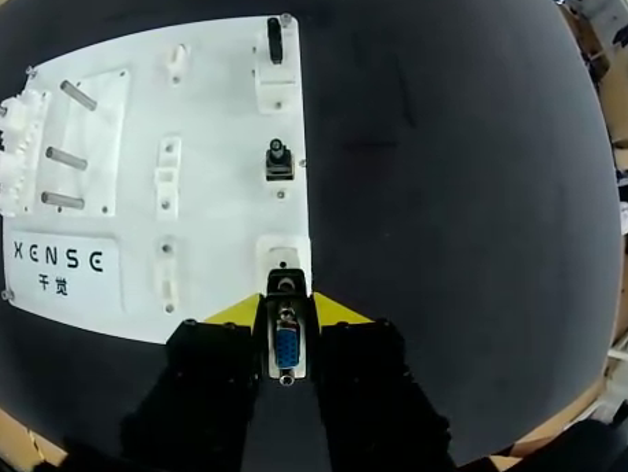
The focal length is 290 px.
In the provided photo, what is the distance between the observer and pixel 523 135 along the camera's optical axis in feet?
0.702

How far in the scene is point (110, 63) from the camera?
17.0cm

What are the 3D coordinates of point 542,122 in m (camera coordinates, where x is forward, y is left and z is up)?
(0.217, -0.243, 0.106)

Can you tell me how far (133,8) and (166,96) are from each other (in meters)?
0.135

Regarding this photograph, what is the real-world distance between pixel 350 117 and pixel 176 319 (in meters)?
0.190

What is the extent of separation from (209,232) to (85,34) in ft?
0.840

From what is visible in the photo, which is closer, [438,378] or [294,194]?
[294,194]

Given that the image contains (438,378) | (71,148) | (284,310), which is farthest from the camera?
(438,378)

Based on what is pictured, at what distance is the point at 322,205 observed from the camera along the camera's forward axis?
0.197 meters

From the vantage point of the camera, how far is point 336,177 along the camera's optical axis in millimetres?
197

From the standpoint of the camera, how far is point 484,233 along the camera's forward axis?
21.0 centimetres

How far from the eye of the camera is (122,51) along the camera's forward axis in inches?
6.73

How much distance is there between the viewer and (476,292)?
0.688 ft

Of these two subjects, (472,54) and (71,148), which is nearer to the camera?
(71,148)

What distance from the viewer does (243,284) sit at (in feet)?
0.604

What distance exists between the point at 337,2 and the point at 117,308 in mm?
314

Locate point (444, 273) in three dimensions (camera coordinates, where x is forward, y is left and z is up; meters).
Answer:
(0.206, -0.100, -0.031)
